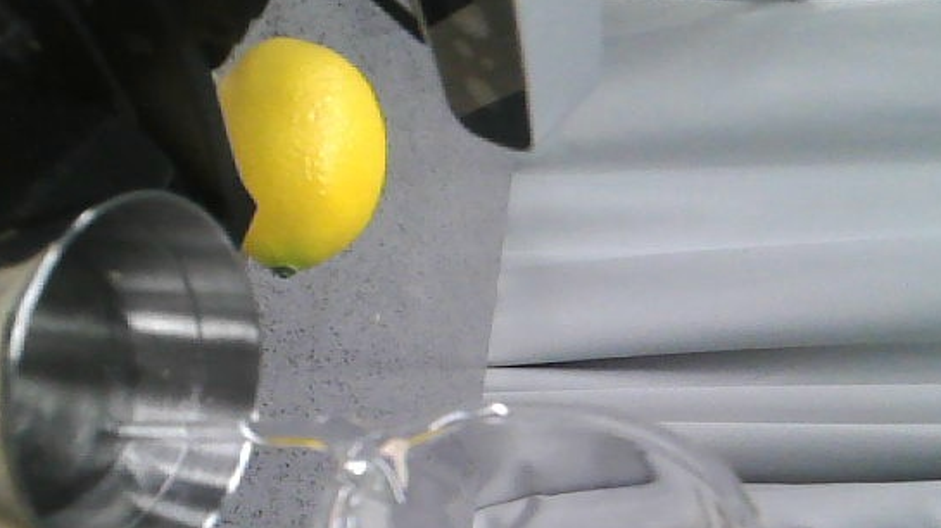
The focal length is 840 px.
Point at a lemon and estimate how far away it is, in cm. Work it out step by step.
Pixel: (303, 113)
Edges: (290, 39), (326, 257)
Apparent size = √((326 - 290)² + (257 - 39)²) = 221 px
Physical size ≈ 7.8 cm
Depth = focal length × physical size / apparent size = 840 × 7.8 / 221 = 29.6 cm
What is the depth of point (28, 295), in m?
0.083
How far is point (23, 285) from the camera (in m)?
0.084
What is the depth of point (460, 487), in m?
0.115
